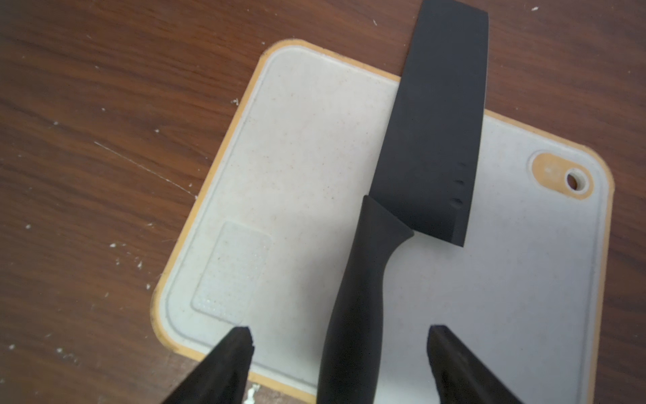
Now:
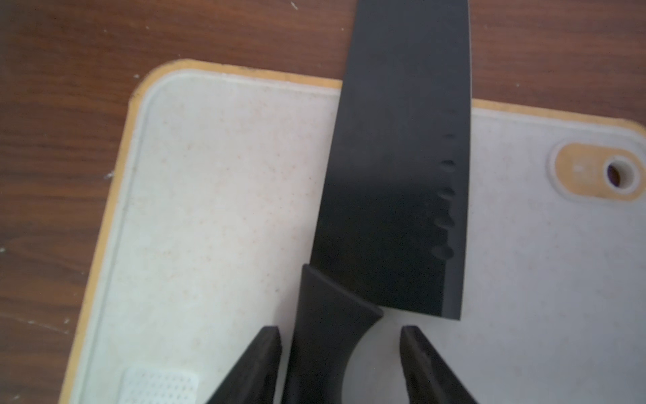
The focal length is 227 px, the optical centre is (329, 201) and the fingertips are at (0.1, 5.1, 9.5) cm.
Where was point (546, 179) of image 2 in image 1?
[525, 172]
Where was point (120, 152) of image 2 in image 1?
[248, 87]
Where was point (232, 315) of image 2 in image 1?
[301, 206]
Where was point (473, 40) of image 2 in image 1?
[490, 72]
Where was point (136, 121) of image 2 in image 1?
[261, 70]
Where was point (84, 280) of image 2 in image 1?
[209, 162]
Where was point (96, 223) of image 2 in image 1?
[221, 128]
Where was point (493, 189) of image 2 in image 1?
[488, 170]
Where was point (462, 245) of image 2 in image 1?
[469, 201]
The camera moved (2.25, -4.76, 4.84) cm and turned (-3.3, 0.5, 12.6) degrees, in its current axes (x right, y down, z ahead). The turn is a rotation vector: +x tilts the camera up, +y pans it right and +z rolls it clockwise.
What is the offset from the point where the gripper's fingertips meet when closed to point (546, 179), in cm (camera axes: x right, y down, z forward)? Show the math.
Match in image 1: (525, 172)
Lens distortion: small
Without the rotation = (525, 172) rotated by (3.3, -0.5, -12.6) degrees = (512, 117)
Parallax in y = 117 - 179 = -62 px
Pixels from centre = 117 - 201 = -84 px
Depth = (focal length * move down - pixels from centre * move ahead) / parallax = (227 * (-4.76) - (-84) * 4.84) / (-62) = (-1080.52 - (-406.56)) / (-62) = -673.96 / (-62) = 10.9 cm
Right of the camera = (x - centre x) * depth / focal length = (546 - 329) * 10.9 / 227 = 10.4 cm
Down from the camera = (y - centre y) * depth / focal length = (179 - 201) * 10.9 / 227 = -1.1 cm
From the fingertips = (right, down, depth) - fingertips = (10.4, -1.1, 10.9) - (0.1, 5.1, 9.5) = (10.3, -6.2, 1.4) cm
Is that point where the fingertips would close? no
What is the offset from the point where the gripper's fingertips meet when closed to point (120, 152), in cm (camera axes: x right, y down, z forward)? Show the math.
Match in image 1: (248, 87)
Lens distortion: small
Without the rotation = (248, 87) rotated by (3.3, -0.5, -12.6) degrees = (218, 91)
Parallax in x = 218 - 120 = 98 px
Pixels from centre = 218 - 329 = -111 px
Depth = (focal length * move right - pixels from centre * move ahead) / parallax = (227 * 2.25 - (-111) * 4.84) / 98 = (510.75 - (-537.24)) / 98 = 1047.99 / 98 = 10.7 cm
Right of the camera = (x - centre x) * depth / focal length = (120 - 329) * 10.7 / 227 = -9.9 cm
Down from the camera = (y - centre y) * depth / focal length = (152 - 201) * 10.7 / 227 = -2.3 cm
From the fingertips = (right, down, depth) - fingertips = (-9.9, -2.3, 10.7) - (0.1, 5.1, 9.5) = (-10.0, -7.4, 1.2) cm
Is that point where the fingertips would close? no
